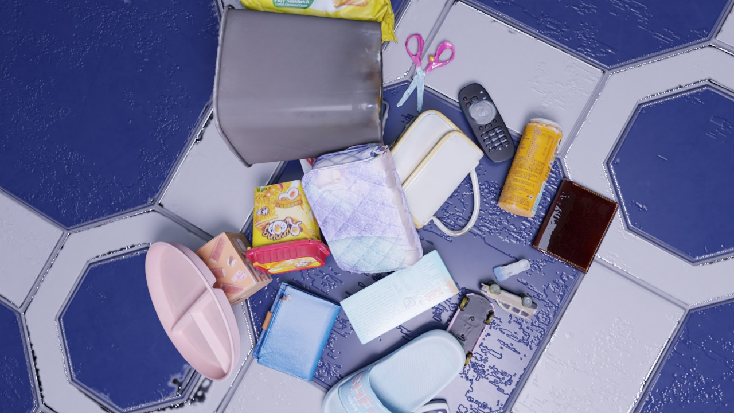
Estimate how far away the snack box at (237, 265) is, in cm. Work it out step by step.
Opposite edges: (214, 237), (251, 295)
Actual span ≈ 10.8 cm
Span in pixels = sqrt((251 - 214)^2 + (295 - 237)^2) = 69 px
Focal length ≈ 530 px
Depth = focal length * actual span / span in pixels = 530 * 10.8 / 69 = 83.0 cm
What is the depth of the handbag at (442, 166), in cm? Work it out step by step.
Opposite edges: (439, 111), (439, 229)
Actual span ≈ 18.3 cm
Span in pixels = 229 - 111 = 118 px
Depth = focal length * actual span / span in pixels = 530 * 18.3 / 118 = 82.2 cm
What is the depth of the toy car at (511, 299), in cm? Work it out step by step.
Opposite edges: (480, 288), (536, 312)
Actual span ≈ 9.4 cm
Span in pixels = sqrt((536 - 480)^2 + (312 - 288)^2) = 61 px
Depth = focal length * actual span / span in pixels = 530 * 9.4 / 61 = 81.7 cm
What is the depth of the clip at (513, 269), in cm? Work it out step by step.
Opposite edges: (494, 275), (530, 263)
Actual span ≈ 5.9 cm
Span in pixels = sqrt((530 - 494)^2 + (275 - 263)^2) = 38 px
Depth = focal length * actual span / span in pixels = 530 * 5.9 / 38 = 82.3 cm
